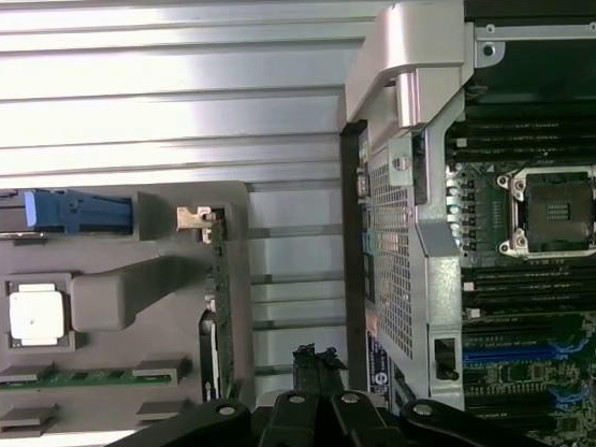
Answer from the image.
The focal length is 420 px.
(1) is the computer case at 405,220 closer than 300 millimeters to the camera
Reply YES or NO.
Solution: YES
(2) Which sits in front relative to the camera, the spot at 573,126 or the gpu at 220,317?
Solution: gpu at 220,317
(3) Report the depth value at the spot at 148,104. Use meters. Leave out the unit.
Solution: 0.357
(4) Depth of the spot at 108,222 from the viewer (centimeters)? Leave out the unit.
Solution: 27.7
